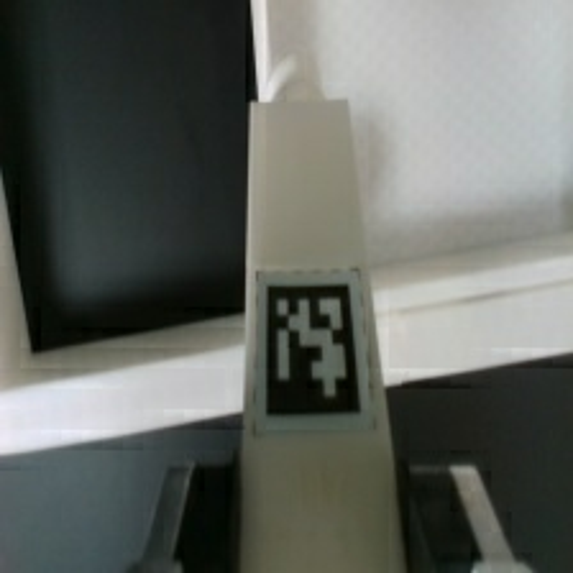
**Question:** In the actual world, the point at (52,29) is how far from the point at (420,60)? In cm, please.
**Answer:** 18.7

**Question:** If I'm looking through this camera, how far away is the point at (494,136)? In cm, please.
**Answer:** 21.4

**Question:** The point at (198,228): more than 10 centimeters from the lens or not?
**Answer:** yep

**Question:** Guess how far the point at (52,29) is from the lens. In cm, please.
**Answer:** 20.4

